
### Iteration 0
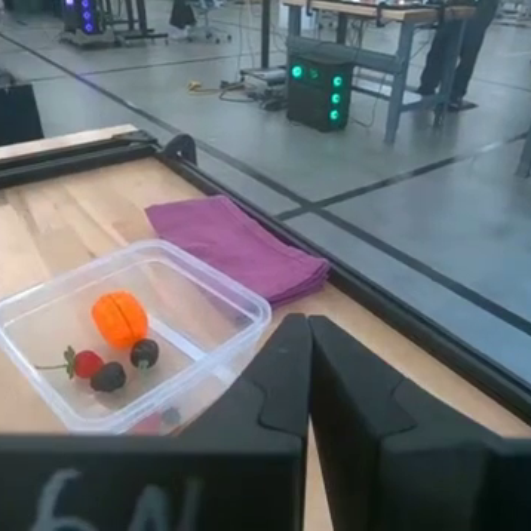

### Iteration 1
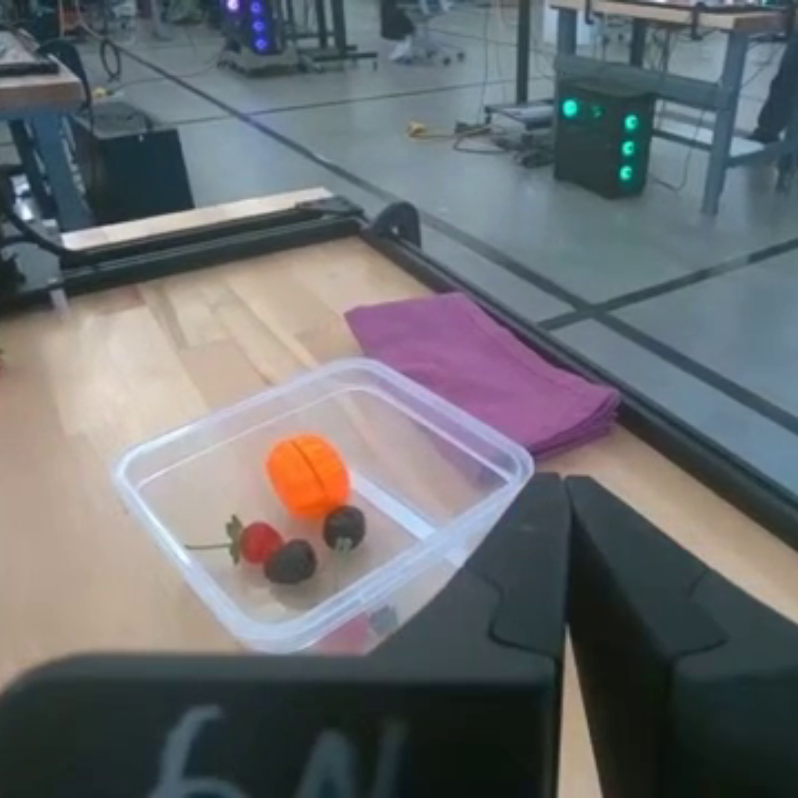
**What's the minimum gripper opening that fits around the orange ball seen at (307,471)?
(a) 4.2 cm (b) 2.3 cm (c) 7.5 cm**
a


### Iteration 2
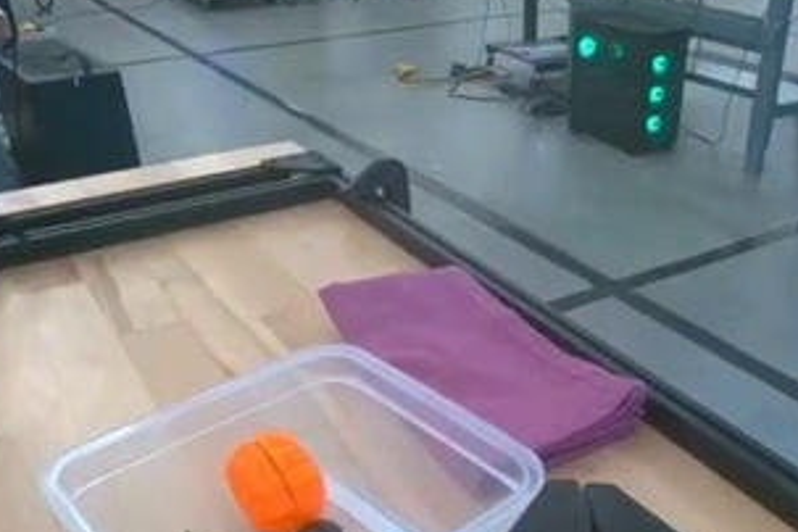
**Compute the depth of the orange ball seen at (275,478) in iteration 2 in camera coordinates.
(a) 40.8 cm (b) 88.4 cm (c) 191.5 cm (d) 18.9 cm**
a

